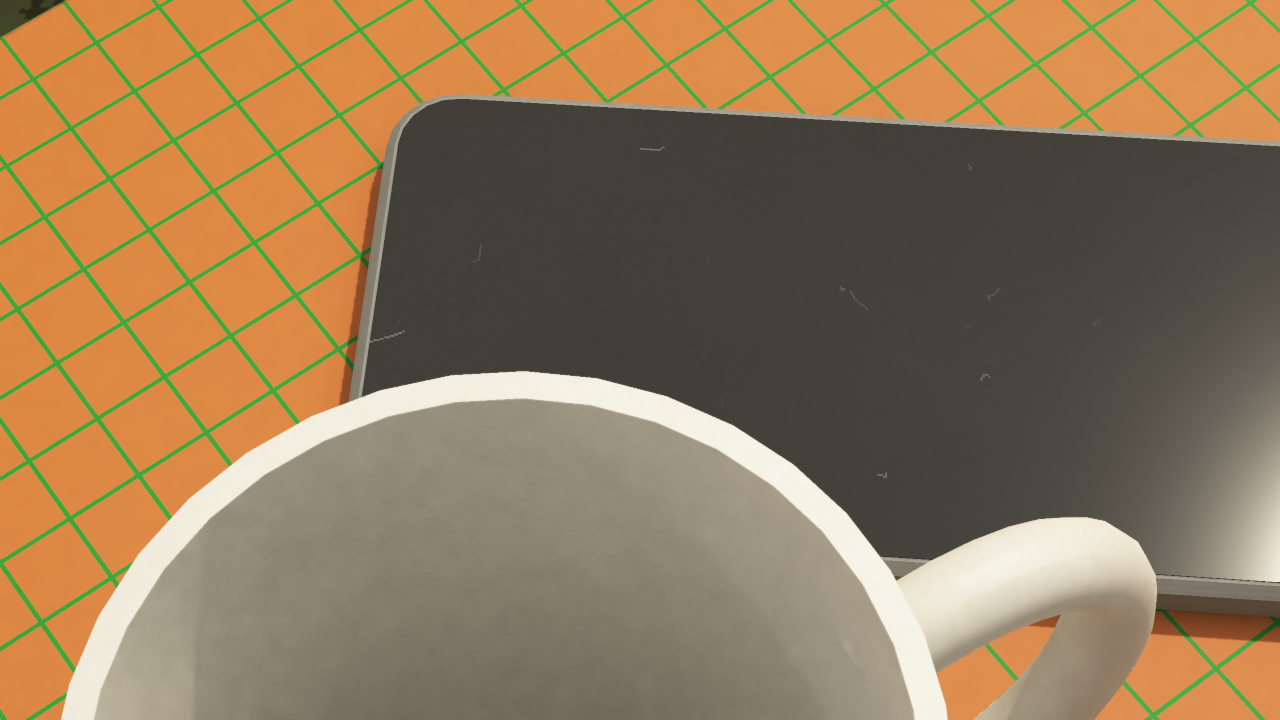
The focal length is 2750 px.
Question: Hey, which is nearer the camera, the spot at pixel [1100, 319] or the spot at pixel [1081, 575]?
Answer: spot at pixel [1081, 575]

Question: How far off is the spot at pixel [142, 444] from whoever took this picture? (in centimeters) Number only.
Answer: 38.2

Question: What's the spatial distance between the spot at pixel [787, 160] and the spot at pixel [700, 53]? (in centimeters) Number only.
Answer: 2.9

